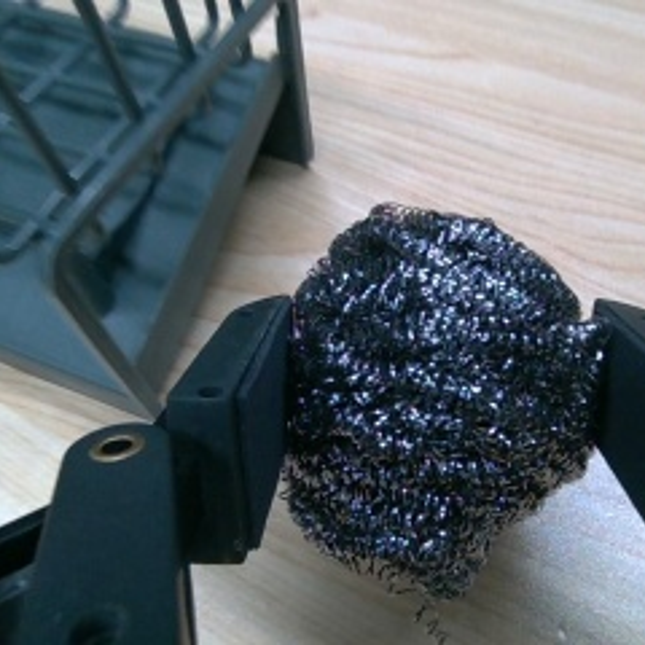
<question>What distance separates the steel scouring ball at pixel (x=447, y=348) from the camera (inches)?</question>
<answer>Along the camera's viewing axis, the steel scouring ball at pixel (x=447, y=348) is 3.1 inches out.</answer>
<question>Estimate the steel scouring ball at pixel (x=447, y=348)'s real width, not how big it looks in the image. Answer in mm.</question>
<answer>The steel scouring ball at pixel (x=447, y=348) has a width of 45 millimetres.</answer>
